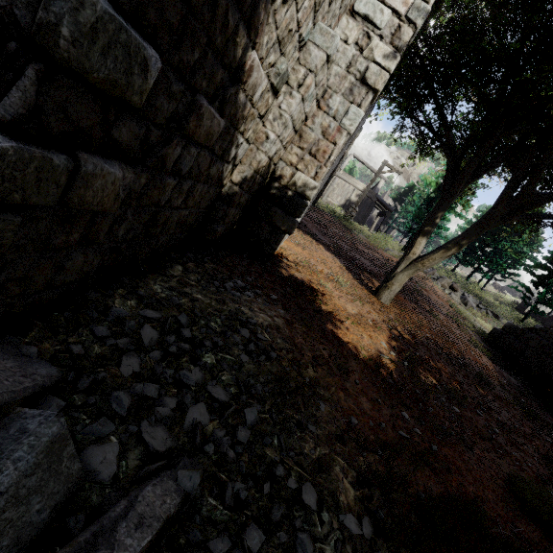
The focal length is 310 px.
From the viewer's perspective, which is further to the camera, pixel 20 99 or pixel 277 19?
pixel 277 19

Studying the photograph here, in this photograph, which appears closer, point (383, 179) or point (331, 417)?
point (331, 417)

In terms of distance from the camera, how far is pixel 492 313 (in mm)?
19242

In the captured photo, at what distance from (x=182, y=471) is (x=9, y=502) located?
0.94m

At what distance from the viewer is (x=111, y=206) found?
2566mm

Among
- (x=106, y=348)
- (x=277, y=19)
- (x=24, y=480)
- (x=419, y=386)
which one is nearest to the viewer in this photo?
(x=24, y=480)

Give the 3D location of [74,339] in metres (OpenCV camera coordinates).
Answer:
(-1.68, 0.53, 2.64)

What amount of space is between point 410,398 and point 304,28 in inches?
226

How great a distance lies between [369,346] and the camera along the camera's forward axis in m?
5.49

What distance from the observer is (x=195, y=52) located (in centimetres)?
260

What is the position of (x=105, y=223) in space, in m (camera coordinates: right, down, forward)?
(-1.49, -0.47, 2.76)

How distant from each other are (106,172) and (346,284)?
6400 millimetres

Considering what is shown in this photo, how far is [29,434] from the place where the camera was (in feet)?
4.93

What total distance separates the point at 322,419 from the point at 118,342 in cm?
223

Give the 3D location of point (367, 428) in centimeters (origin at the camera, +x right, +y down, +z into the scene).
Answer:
(109, 182, 362)

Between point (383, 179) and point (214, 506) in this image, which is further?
point (383, 179)

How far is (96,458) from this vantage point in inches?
76.7

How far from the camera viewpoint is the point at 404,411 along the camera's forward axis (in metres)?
4.36

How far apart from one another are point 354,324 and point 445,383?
220cm

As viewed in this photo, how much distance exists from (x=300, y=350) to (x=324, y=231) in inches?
384

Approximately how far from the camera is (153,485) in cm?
191

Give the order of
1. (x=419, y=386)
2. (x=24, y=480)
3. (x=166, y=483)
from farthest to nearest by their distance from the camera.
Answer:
1. (x=419, y=386)
2. (x=166, y=483)
3. (x=24, y=480)

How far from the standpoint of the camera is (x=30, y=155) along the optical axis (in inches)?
67.5
